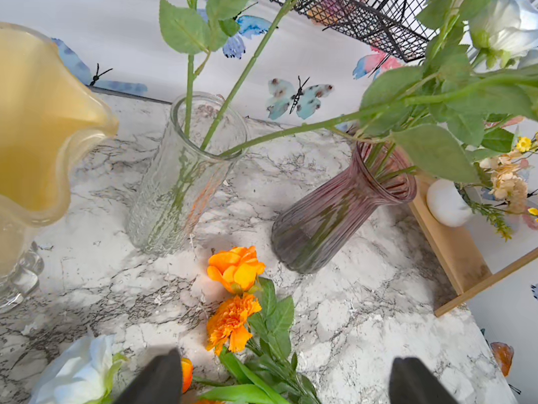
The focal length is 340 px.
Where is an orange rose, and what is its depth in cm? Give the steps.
Pixel: (235, 267)
Opposite edges: (212, 279), (261, 262)
Size in the image = √((261 - 212)² + (279 - 262)²) = 52 px
Physical size ≈ 6.6 cm
Depth = focal length · physical size / size in the image = 340 · 6.6 / 52 = 43.2 cm
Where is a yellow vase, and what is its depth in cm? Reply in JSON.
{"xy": [17, 119], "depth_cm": 23.1}
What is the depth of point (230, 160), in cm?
30.8
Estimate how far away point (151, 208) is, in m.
0.352
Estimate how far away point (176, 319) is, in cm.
39.4
